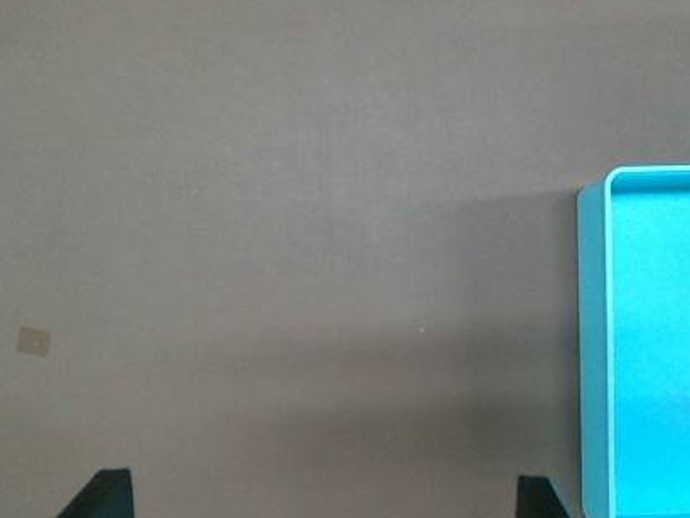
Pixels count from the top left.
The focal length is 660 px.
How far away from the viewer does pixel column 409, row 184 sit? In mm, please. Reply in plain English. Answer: Pixel column 409, row 184 is at a depth of 572 millimeters.
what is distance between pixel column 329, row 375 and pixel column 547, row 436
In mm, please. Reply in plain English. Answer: The real-world distance between pixel column 329, row 375 and pixel column 547, row 436 is approximately 202 millimeters.
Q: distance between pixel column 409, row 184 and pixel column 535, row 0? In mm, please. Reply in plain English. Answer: The real-world distance between pixel column 409, row 184 and pixel column 535, row 0 is approximately 194 millimeters.
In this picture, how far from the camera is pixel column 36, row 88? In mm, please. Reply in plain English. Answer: Looking through the camera, pixel column 36, row 88 is about 587 millimeters away.
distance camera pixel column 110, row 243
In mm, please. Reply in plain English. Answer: Measured from the camera, pixel column 110, row 243 is 591 millimeters away.
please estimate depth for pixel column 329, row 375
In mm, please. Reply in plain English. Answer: In this image, the depth of pixel column 329, row 375 is roughly 585 millimeters.
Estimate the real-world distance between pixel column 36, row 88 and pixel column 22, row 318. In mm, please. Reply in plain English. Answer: Between pixel column 36, row 88 and pixel column 22, row 318, the distance is 206 millimeters.
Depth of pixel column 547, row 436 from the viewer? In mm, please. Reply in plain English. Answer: From the look of it, pixel column 547, row 436 is 576 millimeters from the camera.
